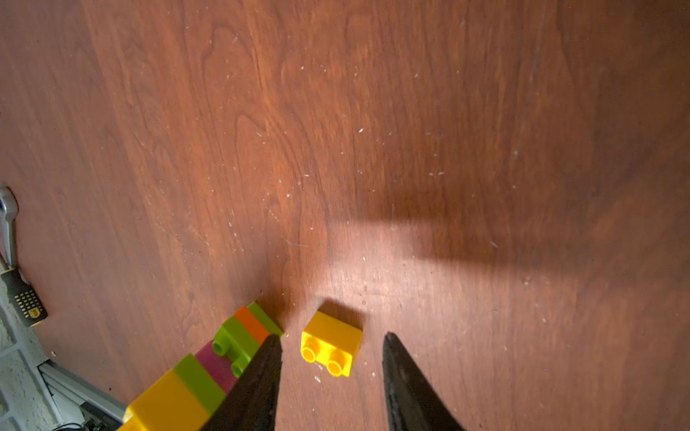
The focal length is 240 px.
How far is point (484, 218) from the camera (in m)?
0.102
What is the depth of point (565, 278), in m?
0.097
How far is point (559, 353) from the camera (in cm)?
10.5
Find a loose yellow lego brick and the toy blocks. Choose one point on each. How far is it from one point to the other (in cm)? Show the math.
Loose yellow lego brick: at (331, 349), depth ≈ 13.4 cm
Toy blocks: at (208, 373), depth ≈ 13.5 cm
Gap across the image ≈ 7.0 cm
Depth gap = 13.5 - 13.4 = 0.1 cm
Total distance = √(gap across the image² + depth gap²) = √(7.0² + 0.1²) = 7.0 cm
